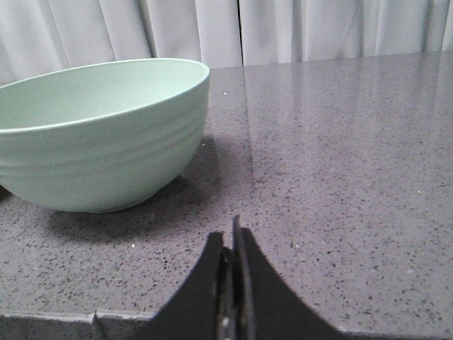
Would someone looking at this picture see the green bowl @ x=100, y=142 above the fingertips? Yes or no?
Yes.
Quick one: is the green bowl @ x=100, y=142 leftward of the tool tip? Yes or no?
Yes
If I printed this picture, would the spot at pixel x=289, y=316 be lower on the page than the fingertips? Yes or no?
Yes.
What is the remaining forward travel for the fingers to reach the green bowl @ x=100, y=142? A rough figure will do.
The fingertips would come level with the green bowl @ x=100, y=142 after a forward move of 10 cm.
